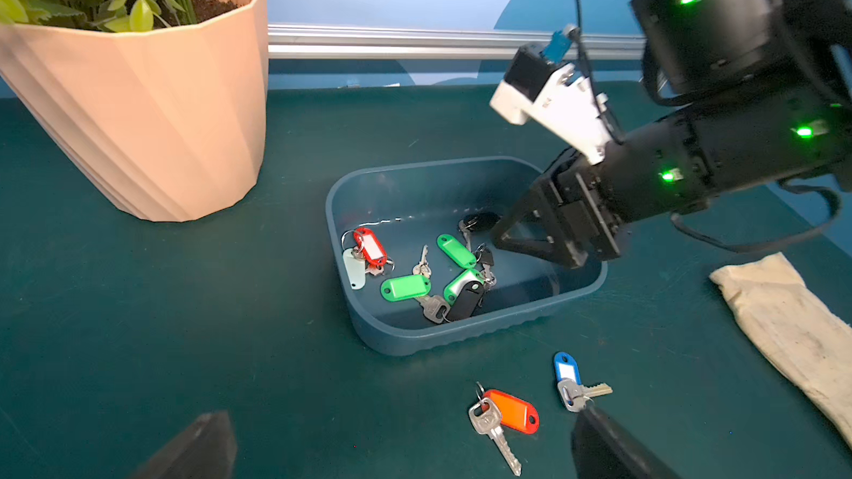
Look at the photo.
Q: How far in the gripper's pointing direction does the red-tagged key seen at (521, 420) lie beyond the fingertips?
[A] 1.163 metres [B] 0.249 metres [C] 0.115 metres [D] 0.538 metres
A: C
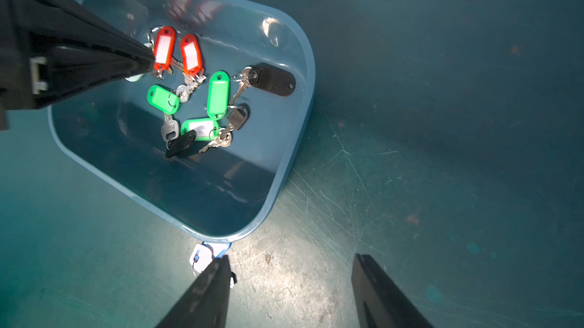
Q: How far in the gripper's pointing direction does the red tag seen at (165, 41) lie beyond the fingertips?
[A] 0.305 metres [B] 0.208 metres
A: B
